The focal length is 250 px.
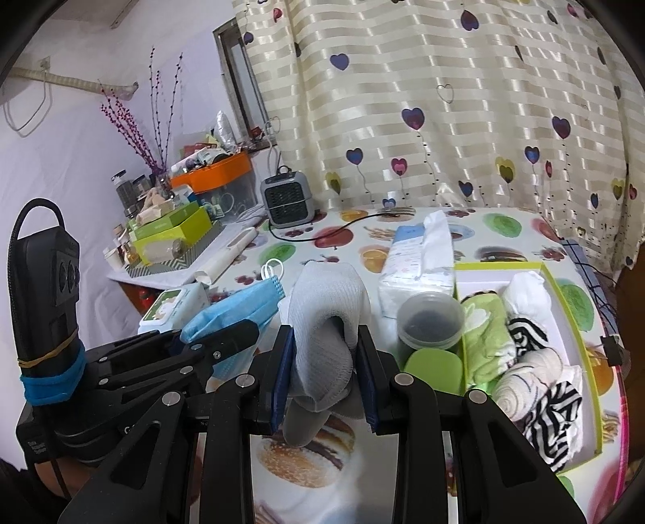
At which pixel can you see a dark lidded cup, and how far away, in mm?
(429, 323), 213 mm

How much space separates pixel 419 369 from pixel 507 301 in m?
0.149

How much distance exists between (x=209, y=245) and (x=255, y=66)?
0.548 meters

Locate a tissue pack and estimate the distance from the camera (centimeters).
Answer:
(419, 266), 26.2 centimeters

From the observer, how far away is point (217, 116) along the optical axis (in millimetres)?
715

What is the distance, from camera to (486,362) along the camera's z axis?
0.565 feet

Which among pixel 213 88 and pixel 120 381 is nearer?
pixel 120 381

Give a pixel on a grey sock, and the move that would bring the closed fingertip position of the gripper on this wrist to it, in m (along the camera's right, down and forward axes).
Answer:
[327,323], offset (0.002, -0.014, -0.025)

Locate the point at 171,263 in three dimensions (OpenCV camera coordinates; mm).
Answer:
(-413, -20, 596)

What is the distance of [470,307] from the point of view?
242 mm

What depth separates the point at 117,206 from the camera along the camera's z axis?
2.756 feet

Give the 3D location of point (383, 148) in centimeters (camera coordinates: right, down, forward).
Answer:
(16.8, -32.8, 59.4)

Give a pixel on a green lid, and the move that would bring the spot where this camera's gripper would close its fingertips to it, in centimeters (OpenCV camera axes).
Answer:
(433, 367), offset (8.9, 4.1, 4.4)

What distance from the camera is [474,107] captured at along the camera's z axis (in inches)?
17.04

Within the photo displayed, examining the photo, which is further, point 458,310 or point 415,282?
point 415,282

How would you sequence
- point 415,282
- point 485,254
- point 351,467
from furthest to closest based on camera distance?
1. point 485,254
2. point 415,282
3. point 351,467

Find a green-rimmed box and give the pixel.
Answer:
[560, 300]

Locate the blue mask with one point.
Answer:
(238, 310)

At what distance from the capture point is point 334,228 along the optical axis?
22.13 inches

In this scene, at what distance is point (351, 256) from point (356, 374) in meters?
0.352

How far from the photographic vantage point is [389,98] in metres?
0.521

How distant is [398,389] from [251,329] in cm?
11.3

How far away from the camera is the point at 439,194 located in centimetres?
63.8
